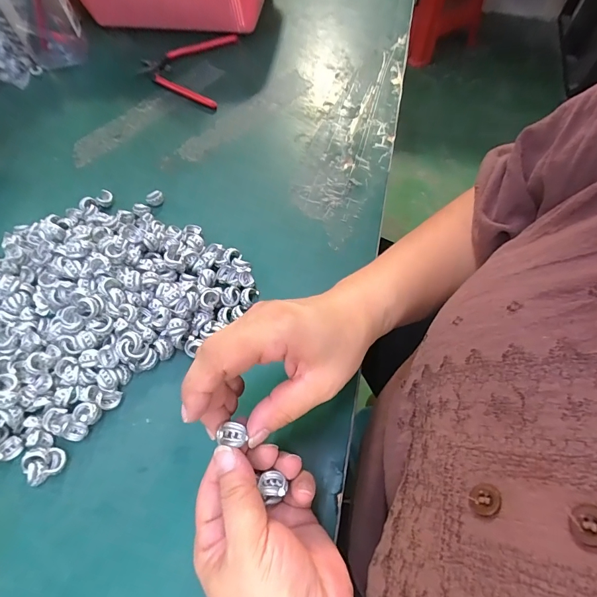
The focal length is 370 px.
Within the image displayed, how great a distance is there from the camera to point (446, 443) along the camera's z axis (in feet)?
0.600

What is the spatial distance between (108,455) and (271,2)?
0.663 meters

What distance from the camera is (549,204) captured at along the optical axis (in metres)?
0.235

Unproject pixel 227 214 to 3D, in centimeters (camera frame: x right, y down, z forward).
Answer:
(-7.6, -9.0, 39.6)

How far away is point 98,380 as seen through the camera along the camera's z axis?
0.957 ft

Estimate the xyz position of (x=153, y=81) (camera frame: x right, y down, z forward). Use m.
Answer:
(-0.193, -0.289, 0.493)

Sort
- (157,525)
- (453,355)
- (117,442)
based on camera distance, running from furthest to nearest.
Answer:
(117,442), (157,525), (453,355)

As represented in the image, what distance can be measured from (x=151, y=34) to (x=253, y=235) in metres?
0.401

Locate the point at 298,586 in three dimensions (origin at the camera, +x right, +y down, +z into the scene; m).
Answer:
(0.000, 0.135, 0.173)

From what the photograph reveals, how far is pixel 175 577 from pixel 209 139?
42.2 centimetres

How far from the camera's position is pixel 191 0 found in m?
0.479

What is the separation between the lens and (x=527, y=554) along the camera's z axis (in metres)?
0.135

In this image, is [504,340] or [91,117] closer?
[504,340]

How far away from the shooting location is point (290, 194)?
40.1cm

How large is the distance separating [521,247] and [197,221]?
300mm

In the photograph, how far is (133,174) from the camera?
0.419m

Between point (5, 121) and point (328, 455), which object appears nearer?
point (328, 455)

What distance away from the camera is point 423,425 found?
0.208m

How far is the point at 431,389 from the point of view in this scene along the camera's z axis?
21.2cm

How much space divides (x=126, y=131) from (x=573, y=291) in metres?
0.484

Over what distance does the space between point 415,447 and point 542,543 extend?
0.080 meters

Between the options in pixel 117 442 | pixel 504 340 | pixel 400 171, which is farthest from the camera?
pixel 400 171

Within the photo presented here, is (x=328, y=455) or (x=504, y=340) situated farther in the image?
(x=328, y=455)
